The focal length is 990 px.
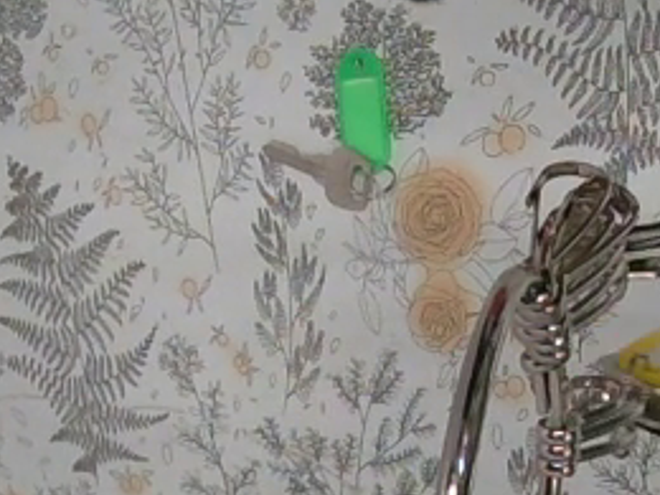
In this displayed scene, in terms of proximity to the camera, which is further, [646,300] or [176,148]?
[176,148]

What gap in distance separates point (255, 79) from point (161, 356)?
0.136m

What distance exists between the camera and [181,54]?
0.451 m

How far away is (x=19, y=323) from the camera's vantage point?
51.6cm

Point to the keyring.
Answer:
[496, 379]

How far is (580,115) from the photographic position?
0.368m

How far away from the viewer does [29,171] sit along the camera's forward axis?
1.640 ft

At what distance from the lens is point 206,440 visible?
467mm

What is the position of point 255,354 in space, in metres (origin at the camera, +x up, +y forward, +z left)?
(-0.048, 0.449, 0.033)

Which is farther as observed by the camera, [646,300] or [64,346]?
[64,346]

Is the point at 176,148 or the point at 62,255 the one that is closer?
the point at 176,148

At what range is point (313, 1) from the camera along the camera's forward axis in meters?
0.418

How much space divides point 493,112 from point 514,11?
0.037 meters

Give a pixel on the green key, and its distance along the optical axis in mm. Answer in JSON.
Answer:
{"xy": [364, 105], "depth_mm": 408}

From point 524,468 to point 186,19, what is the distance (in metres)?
0.238

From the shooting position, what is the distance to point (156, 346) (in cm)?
47.5

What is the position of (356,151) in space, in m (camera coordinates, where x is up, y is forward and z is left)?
(0.038, 0.412, -0.012)

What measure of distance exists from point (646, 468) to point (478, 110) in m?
0.153

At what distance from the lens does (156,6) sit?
1.491 ft
